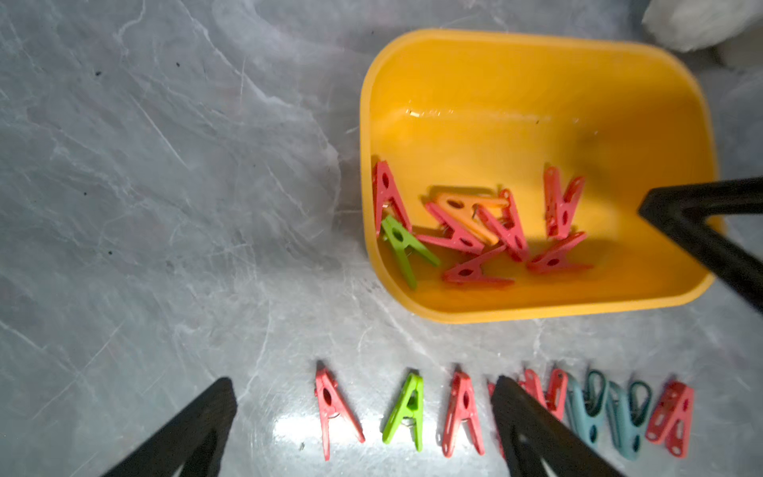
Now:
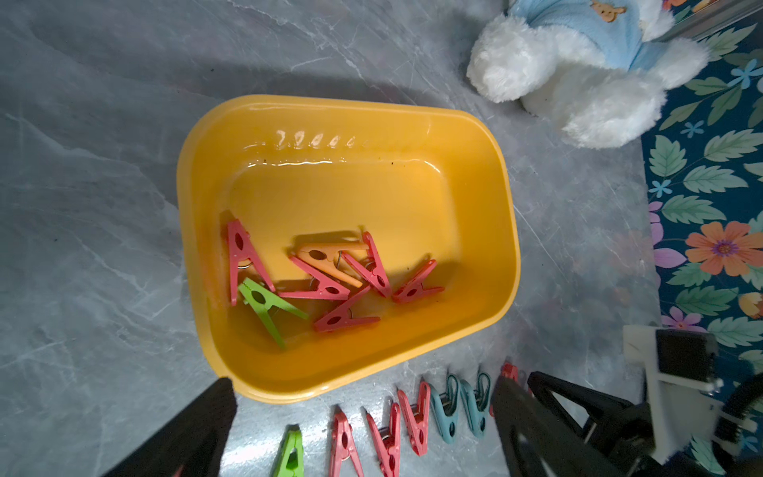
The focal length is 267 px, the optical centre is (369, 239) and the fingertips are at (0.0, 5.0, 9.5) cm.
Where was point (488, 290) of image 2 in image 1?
[652, 277]
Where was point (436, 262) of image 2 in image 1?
[584, 235]
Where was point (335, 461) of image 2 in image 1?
[453, 419]
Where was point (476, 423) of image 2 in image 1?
[626, 439]
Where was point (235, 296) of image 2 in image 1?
[379, 229]
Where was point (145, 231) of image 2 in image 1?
[311, 167]
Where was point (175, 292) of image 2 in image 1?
[328, 221]
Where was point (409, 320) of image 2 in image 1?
[544, 290]
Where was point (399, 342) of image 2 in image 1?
[531, 302]
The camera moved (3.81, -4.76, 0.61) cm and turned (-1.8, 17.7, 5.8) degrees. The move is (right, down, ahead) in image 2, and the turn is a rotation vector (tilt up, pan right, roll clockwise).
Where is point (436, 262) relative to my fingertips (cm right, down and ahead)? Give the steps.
In image 1: (584, 235)
Lens distortion: small
Without the rotation = (584, 235) rotated by (1.8, -17.7, -5.8) degrees = (471, 213)
Parallax in y = 213 - 262 = -49 px
Pixels from centre = 213 - 239 = -26 px
Depth = (focal length · move down - pixels from centre · move ahead) / parallax = (267 · (-4.76) - (-26) · 0.61) / (-49) = (-1270.92 - (-15.86)) / (-49) = -1255.06 / (-49) = 25.6 cm
Right of the camera = (x - centre x) · depth / focal length = (436 - 369) · 25.6 / 267 = 6.4 cm
Down from the camera = (y - centre y) · depth / focal length = (262 - 239) · 25.6 / 267 = 2.2 cm
Offset = (right, down, depth) - fingertips = (6.4, 2.2, 25.6) - (0.0, 5.0, 9.5) = (6.4, -2.8, 16.1) cm
Between the fingers? no
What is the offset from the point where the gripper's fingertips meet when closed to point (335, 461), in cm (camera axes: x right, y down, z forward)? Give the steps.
In image 1: (453, 419)
Lens distortion: small
Without the rotation = (453, 419) rotated by (1.8, -17.7, -5.8) degrees = (383, 393)
Parallax in y = 393 - 461 = -68 px
Pixels from centre = 393 - 239 = 154 px
Depth = (focal length · move down - pixels from centre · move ahead) / parallax = (267 · (-4.76) - 154 · 0.61) / (-68) = (-1270.92 - 93.94) / (-68) = -1364.86 / (-68) = 20.1 cm
Right of the camera ≈ -2.5 cm
Down from the camera ≈ 15.7 cm
Offset = (right, down, depth) - fingertips = (-2.5, 15.7, 20.1) - (0.0, 5.0, 9.5) = (-2.5, 10.7, 10.6) cm
Between the fingers? no
